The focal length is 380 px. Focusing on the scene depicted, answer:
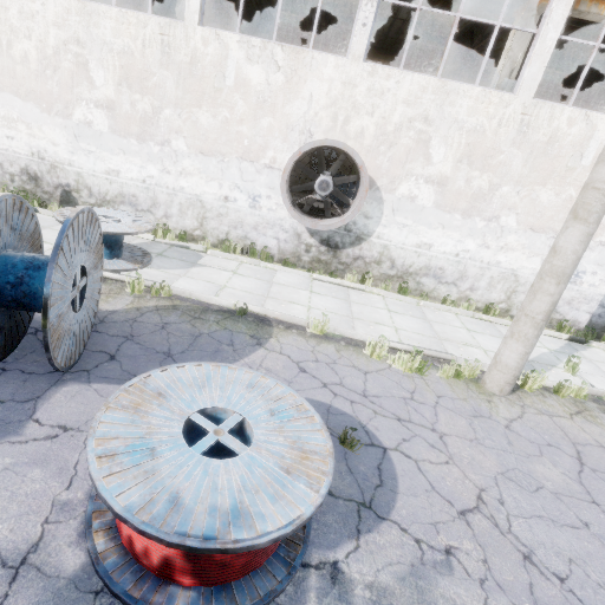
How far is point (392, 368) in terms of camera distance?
22.9ft

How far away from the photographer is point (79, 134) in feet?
32.9

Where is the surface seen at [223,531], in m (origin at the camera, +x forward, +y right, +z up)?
(2.51, -0.53, -1.53)

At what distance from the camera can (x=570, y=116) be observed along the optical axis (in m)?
9.41

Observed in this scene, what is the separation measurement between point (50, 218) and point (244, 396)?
9.59 m

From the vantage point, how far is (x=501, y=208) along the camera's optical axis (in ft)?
33.7

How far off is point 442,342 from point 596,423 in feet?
9.40

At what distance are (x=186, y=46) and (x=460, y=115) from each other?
22.9ft

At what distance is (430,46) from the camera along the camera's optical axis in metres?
22.5

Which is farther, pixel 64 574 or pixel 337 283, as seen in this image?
pixel 337 283

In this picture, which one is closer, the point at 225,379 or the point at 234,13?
the point at 225,379

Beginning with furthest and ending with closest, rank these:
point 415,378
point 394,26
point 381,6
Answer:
point 394,26 > point 381,6 > point 415,378

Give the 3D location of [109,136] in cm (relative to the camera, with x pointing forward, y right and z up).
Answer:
(1002, -535, 458)

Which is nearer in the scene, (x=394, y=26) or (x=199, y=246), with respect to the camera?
(x=199, y=246)

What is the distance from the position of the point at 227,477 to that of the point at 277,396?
1.16 meters

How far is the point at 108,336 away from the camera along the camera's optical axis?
5676 millimetres

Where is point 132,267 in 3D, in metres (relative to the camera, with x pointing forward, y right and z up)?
(8.15, -3.79, 0.77)

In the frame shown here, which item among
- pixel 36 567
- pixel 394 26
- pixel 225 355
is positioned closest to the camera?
pixel 36 567

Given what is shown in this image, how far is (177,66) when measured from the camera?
9327mm

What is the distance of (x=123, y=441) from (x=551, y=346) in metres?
10.4

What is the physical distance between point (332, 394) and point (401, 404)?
1.10m

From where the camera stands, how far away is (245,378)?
410 centimetres

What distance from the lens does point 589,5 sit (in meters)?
10.9
